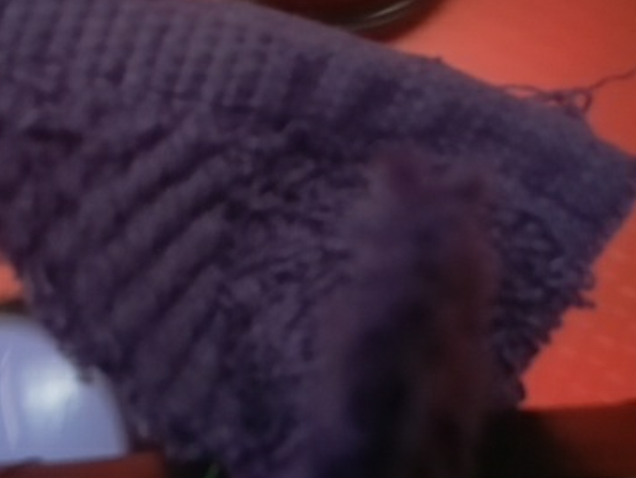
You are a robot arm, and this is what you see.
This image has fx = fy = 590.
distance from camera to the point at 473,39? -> ~187 mm
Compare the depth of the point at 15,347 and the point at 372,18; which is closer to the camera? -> the point at 15,347
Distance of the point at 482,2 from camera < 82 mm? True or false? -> false
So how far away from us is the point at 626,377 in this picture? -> ~169 mm
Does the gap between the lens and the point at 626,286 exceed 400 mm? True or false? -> false
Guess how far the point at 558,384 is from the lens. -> ~170 mm
